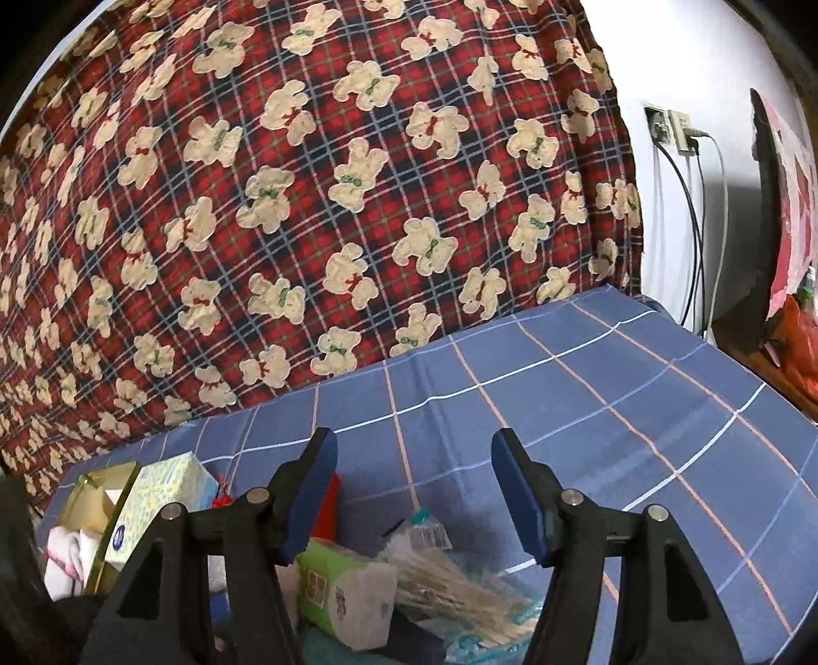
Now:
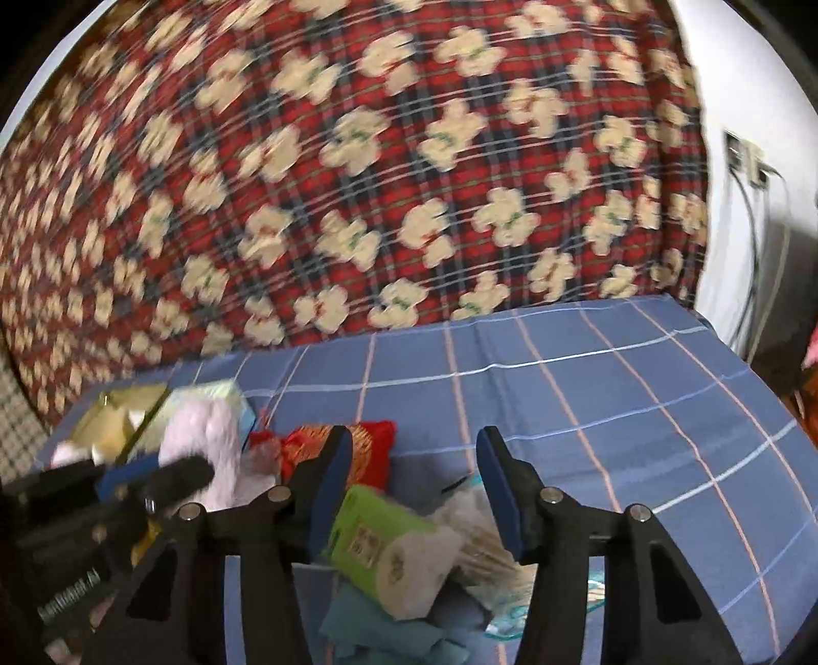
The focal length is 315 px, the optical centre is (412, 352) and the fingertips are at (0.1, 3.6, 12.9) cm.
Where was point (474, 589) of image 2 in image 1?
[423, 622]
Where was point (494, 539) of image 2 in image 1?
[435, 577]
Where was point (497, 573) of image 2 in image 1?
[441, 607]
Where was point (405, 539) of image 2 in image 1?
[347, 577]
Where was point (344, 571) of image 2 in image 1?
[305, 613]
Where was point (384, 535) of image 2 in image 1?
[329, 577]
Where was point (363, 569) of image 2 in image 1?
[318, 609]
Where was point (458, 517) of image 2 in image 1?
[397, 560]
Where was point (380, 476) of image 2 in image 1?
[328, 527]
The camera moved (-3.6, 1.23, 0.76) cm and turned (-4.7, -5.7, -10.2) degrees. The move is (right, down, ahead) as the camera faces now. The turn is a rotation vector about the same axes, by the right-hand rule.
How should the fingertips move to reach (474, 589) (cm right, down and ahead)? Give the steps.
Match in image 1: (423, 622)
Lens distortion: too large to triangulate
Depth by eye ≈ 11.9 cm
Right of the camera ≈ 3.0 cm
Down from the camera ≈ 11.5 cm
Offset = (right, down, depth) − fingertips = (3.0, 11.5, 11.9) − (0.1, 3.6, 12.9) = (2.9, 7.9, -1.0) cm
Between the fingers? no
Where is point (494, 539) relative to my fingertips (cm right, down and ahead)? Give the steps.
Match in image 1: (435, 577)
Lens distortion: too large to triangulate
Depth by eye ≈ 12.9 cm
Right of the camera ≈ 4.0 cm
Down from the camera ≈ 9.1 cm
Offset = (right, down, depth) − fingertips = (4.0, 9.1, 12.9) − (0.1, 3.6, 12.9) = (3.9, 5.5, 0.0) cm
Between the fingers? no
